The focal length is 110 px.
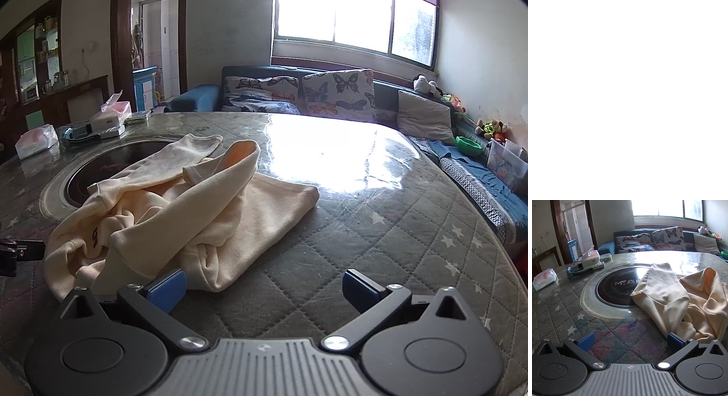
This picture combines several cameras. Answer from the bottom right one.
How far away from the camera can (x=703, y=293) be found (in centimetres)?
26.2

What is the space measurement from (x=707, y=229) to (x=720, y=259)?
2153 millimetres

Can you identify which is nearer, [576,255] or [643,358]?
[643,358]

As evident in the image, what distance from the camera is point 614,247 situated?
1.73m

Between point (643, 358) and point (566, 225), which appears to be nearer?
point (643, 358)

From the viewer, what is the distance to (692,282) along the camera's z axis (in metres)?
0.28

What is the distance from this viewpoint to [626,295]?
31.0cm

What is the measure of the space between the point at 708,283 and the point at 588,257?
1.640ft

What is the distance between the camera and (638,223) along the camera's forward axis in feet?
7.52

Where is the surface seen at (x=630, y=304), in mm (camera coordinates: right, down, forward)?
(2, 17, 276)

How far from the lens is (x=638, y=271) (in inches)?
16.51

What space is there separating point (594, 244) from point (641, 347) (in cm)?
232.5

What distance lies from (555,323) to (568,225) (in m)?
4.58

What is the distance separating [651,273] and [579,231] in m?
4.64

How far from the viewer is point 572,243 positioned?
9.069 ft

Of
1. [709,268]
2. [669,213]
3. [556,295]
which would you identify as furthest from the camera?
[669,213]

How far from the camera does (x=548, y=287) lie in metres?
0.43

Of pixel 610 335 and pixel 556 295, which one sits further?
pixel 556 295

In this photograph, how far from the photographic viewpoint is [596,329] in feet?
0.72

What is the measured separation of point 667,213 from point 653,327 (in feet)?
10.39

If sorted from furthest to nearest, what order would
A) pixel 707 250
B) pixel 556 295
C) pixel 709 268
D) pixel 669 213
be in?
pixel 669 213 > pixel 707 250 > pixel 556 295 > pixel 709 268

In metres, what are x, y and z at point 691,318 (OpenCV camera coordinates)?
(0.120, 0.037, 0.191)

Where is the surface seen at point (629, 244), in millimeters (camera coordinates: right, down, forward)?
(-11, -922, 1770)
